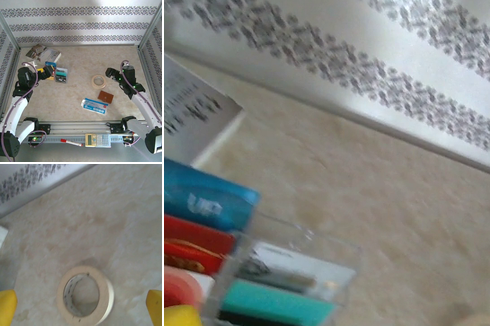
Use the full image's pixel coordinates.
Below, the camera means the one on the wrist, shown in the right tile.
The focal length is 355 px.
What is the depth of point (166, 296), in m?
0.245
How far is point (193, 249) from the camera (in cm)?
24.8
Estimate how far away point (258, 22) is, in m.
0.471
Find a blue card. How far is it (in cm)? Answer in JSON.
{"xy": [183, 189], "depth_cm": 24.4}
